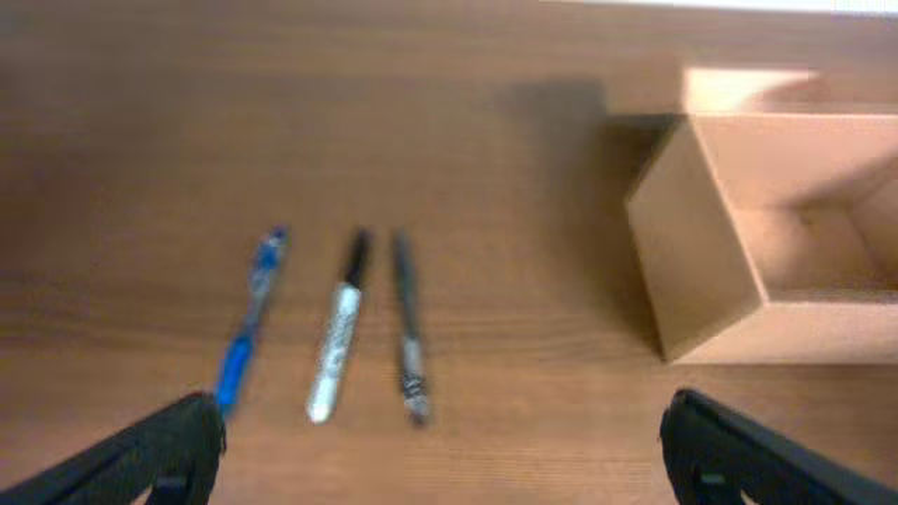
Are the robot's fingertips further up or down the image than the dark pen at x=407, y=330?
The robot's fingertips are further down in the image.
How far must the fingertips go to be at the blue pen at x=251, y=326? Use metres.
About 0.242 m from the blue pen at x=251, y=326.
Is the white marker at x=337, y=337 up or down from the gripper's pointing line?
It's down in the gripper's frame.
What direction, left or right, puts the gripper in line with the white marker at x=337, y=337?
Looks like left.
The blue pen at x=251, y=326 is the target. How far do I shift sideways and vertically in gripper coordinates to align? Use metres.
To center the blue pen at x=251, y=326 on the tool axis, the gripper moves 0.130 m to the left and 0.102 m down.
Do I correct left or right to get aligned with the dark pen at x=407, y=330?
Left, that's it.
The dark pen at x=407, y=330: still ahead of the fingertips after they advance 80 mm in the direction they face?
Yes
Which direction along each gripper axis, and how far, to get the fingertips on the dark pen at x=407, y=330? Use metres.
Move the gripper 0.028 m to the left, 0.107 m down and 0.179 m forward.
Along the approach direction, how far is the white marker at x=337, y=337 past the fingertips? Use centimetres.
Something like 16.7 cm.
